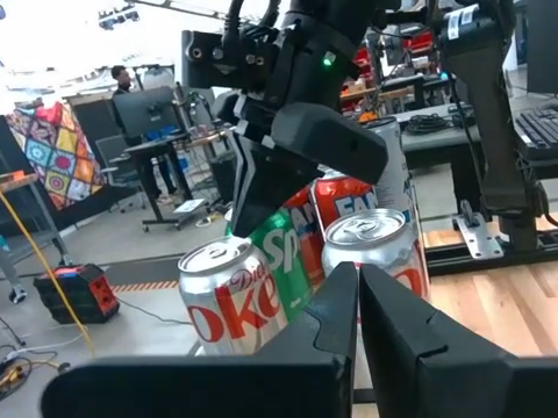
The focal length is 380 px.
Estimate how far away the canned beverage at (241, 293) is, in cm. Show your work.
True size ≈ 6.2 cm
Opposite edges: (188, 311), (275, 282)
Apparent size = sqrt((275 - 188)^2 + (311 - 282)^2) = 92 px
Depth = focal length * true size / apparent size = 380 * 6.2 / 92 = 25.6 cm
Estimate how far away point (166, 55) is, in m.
5.063
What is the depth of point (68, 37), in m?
4.705
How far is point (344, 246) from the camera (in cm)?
23.1
